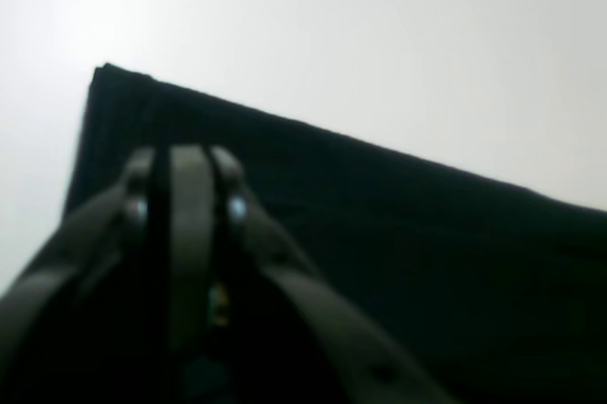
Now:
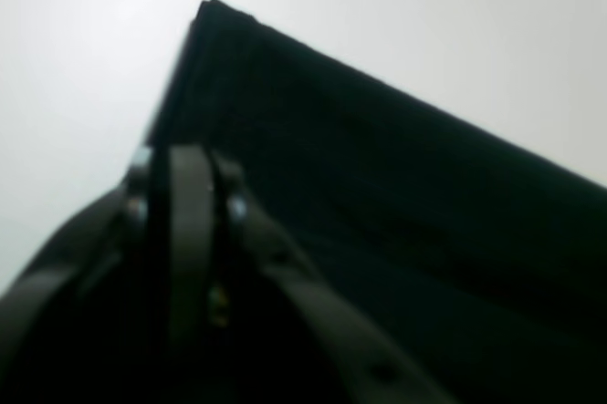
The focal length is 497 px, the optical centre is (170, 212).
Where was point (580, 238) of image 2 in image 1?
[486, 278]
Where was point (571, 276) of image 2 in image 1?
[482, 318]
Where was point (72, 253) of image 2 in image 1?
on the gripper
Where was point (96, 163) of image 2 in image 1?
out of view
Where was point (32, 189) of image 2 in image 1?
out of view
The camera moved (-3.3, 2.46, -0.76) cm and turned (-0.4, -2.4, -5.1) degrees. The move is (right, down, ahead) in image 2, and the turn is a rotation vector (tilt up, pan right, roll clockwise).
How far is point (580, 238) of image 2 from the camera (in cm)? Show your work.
Same point in image 1: (486, 278)
Lens distortion: small
Without the rotation = (486, 278) rotated by (0.4, 2.4, 5.1) degrees = (508, 306)
Parallax in x = 508 - 580 = -72 px
Pixels from centre = 508 - 170 = 338 px
Depth = (focal length * move right - pixels from centre * move ahead) / parallax = (497 * (-3.3) - 338 * (-0.76)) / (-72) = (-1640.1 - (-256.88)) / (-72) = -1383.22 / (-72) = 19.2 cm
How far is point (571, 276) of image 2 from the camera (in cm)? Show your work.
Same point in image 1: (482, 318)
Lens distortion: small
Without the rotation = (482, 318) rotated by (0.4, 2.4, 5.1) degrees = (500, 346)
Parallax in x = 500 - 571 = -71 px
Pixels from centre = 500 - 170 = 330 px
Depth = (focal length * move right - pixels from centre * move ahead) / parallax = (497 * (-3.3) - 330 * (-0.76)) / (-71) = (-1640.1 - (-250.8)) / (-71) = -1389.3 / (-71) = 19.6 cm
